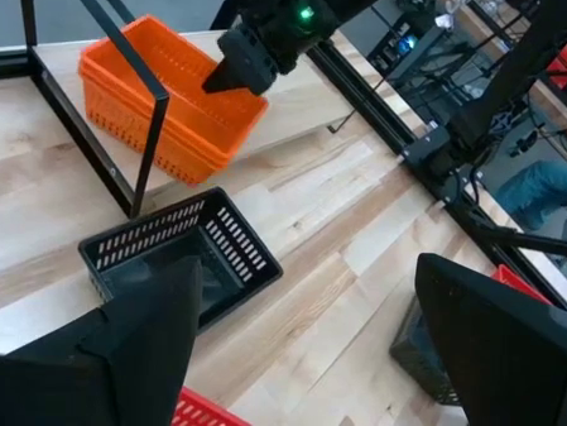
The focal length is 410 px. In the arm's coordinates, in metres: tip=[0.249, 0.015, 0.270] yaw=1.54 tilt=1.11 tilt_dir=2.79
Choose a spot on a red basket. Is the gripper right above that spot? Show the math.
Red basket: pixel (193, 405)
Where the gripper would land: below the image
Offset right in the image ≈ 0.063 m
Offset up in the image ≈ 0.017 m
Image right, in the arm's axes = (cos(yaw), sin(yaw)) = (cos(1.54), sin(1.54)) = (0.031, 1.000)
Image up, in the arm's axes = (-sin(yaw), cos(yaw)) = (-1.000, 0.031)
Move = offset right × image right + offset up × image up = 0.063 × (0.031, 1.000) + 0.017 × (-1.000, 0.031) = (-0.015, 0.064) m
New position = tip + move = (0.249, 0.015) + (-0.015, 0.064) = (0.234, 0.079) m
Length of the move = √((-0.015)² + 0.064²) = 0.066 m
Lined up (within 0.02 m)? 0.066 ≥ 0.02, so no
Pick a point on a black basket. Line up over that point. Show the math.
Black basket: pixel (198, 229)
Where the gripper would land: below the image
Offset right in the image ≈ 0.064 m
Offset up in the image ≈ 0.199 m
Image right, in the arm's axes = (cos(yaw), sin(yaw)) = (cos(1.54), sin(1.54)) = (0.031, 1.000)
Image up, in the arm's axes = (-sin(yaw), cos(yaw)) = (-1.000, 0.031)
Move = offset right × image right + offset up × image up = 0.064 × (0.031, 1.000) + 0.199 × (-1.000, 0.031) = (-0.197, 0.070) m
New position = tip + move = (0.249, 0.015) + (-0.197, 0.070) = (0.052, 0.085) m
Length of the move = √((-0.197)² + 0.070²) = 0.209 m
Lined up before the move (within 0.02 m)? 0.209 ≥ 0.02, so no
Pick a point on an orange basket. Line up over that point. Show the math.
Orange basket: pixel (210, 121)
Where the gripper would land: below the image
Offset right in the image ≈ 0.039 m
Offset up in the image ≈ 0.297 m
Image right, in the arm's axes = (cos(yaw), sin(yaw)) = (cos(1.54), sin(1.54)) = (0.031, 1.000)
Image up, in the arm's axes = (-sin(yaw), cos(yaw)) = (-1.000, 0.031)
Move = offset right × image right + offset up × image up = 0.039 × (0.031, 1.000) + 0.297 × (-1.000, 0.031) = (-0.296, 0.048) m
New position = tip + move = (0.249, 0.015) + (-0.296, 0.048) = (-0.047, 0.063) m
Length of the move = √((-0.296)² + 0.048²) = 0.300 m
Lined up before the move (within 0.02 m)? 0.300 ≥ 0.02, so no
